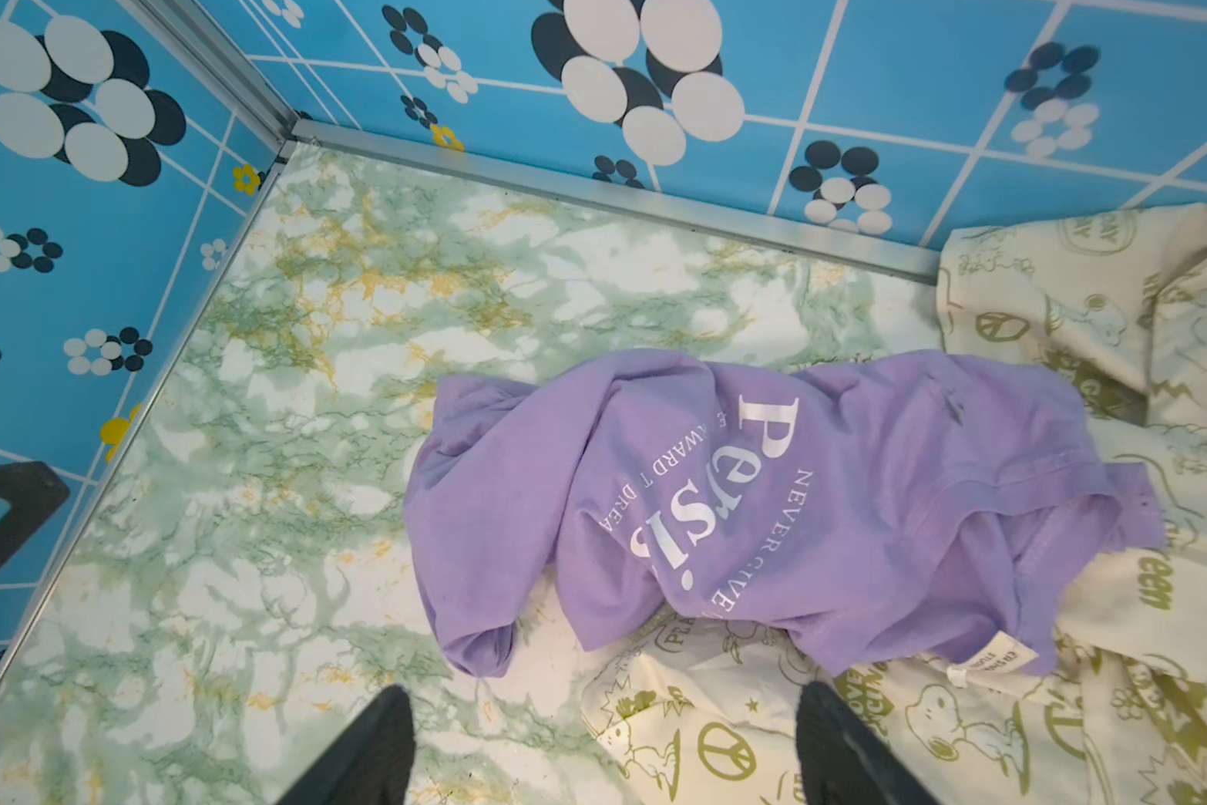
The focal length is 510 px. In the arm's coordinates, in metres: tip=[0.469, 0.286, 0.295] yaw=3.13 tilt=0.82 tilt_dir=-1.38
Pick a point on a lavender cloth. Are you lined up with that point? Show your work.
Lavender cloth: pixel (885, 508)
Spot straight below the gripper: (669, 637)
Gap right in the image ≈ 0.119 m
Gap up in the image ≈ 0.062 m
Image right, in the arm's axes = (cos(yaw), sin(yaw)) = (cos(3.13), sin(3.13)) = (-1.000, 0.012)
Image up, in the arm's axes = (-sin(yaw), cos(yaw)) = (-0.012, -1.000)
Move = gap right × image right + gap up × image up = 0.119 × (-1.000, 0.012) + 0.062 × (-0.012, -1.000) = (-0.120, -0.061) m
Goal = tip + move = (0.469, 0.286) + (-0.120, -0.061) = (0.349, 0.225) m
Length of the move = √((-0.120)² + (-0.061)²) = 0.135 m
Lined up (within 0.02 m)? 0.135 ≥ 0.02, so no
